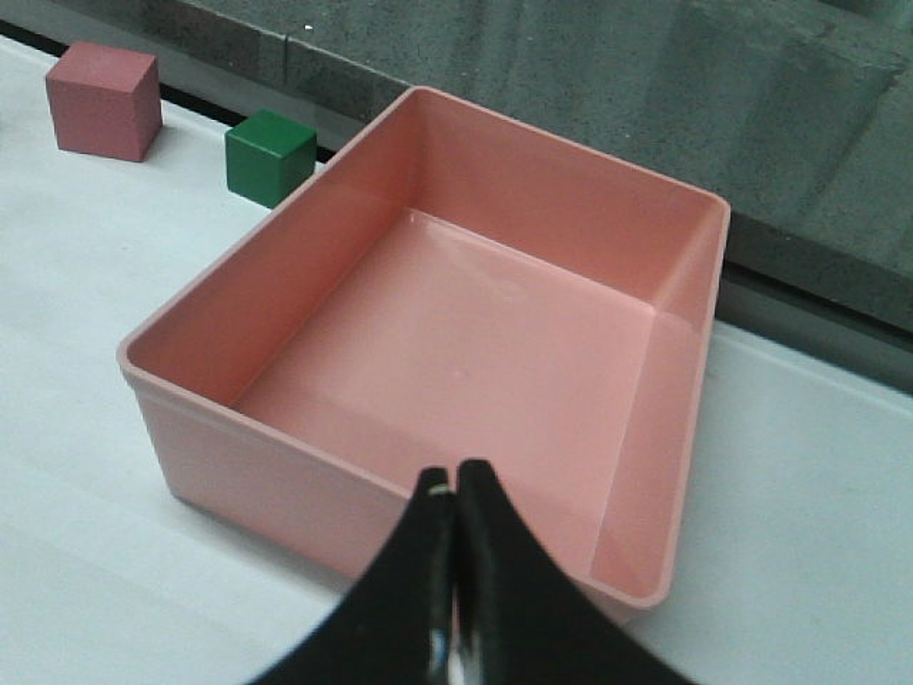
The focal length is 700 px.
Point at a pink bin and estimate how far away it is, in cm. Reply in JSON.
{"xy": [487, 288], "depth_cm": 52.1}
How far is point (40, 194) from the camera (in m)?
0.496
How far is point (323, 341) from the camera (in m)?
0.448
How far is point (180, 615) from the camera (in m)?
0.318
